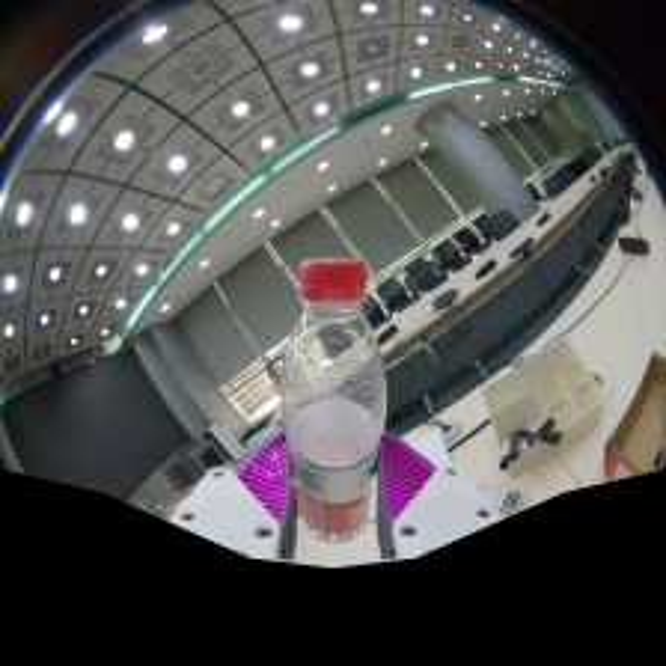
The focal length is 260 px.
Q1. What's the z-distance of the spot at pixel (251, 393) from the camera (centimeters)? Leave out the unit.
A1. 523.2

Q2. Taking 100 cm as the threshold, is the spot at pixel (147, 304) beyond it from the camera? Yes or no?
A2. Yes

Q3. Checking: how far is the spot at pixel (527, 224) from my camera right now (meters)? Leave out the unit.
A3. 1.957

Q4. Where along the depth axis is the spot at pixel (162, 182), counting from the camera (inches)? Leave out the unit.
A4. 63.7

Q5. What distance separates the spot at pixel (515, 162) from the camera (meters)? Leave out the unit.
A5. 4.377

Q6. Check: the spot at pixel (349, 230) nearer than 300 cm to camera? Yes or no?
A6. No

